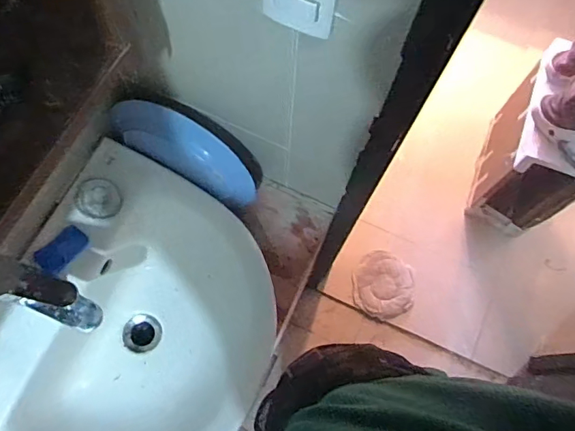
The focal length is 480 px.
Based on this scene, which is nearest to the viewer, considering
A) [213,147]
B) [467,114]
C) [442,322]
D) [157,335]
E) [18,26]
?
[18,26]

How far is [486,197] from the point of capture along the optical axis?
4.595ft

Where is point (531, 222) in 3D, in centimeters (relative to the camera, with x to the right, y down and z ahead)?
(66.6, 2.0, 130.5)

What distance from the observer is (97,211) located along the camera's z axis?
2.328ft

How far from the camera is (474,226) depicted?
1437 millimetres

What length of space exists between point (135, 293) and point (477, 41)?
1.534m

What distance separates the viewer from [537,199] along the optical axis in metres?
1.248

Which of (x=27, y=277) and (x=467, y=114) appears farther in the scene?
(x=467, y=114)

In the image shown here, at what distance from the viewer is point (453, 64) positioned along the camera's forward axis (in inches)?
70.62

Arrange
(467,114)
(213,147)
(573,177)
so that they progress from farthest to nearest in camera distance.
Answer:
(467,114), (573,177), (213,147)

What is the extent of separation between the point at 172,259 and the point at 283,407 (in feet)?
1.012

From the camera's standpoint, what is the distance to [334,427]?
42.1 centimetres

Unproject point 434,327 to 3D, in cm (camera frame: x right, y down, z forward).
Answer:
(43.2, 32.7, 140.2)

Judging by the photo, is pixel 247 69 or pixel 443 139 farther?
pixel 443 139

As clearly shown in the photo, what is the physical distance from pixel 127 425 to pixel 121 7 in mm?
563

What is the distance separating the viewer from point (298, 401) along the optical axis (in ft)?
2.013

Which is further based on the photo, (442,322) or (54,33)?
(442,322)

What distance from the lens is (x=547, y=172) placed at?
117.2 centimetres

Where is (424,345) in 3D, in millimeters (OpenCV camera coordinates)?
(385, 364, 1337)

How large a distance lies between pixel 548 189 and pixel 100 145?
1.050m

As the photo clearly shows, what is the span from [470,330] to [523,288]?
0.647 ft

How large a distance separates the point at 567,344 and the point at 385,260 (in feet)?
1.743

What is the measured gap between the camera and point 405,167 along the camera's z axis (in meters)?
1.744
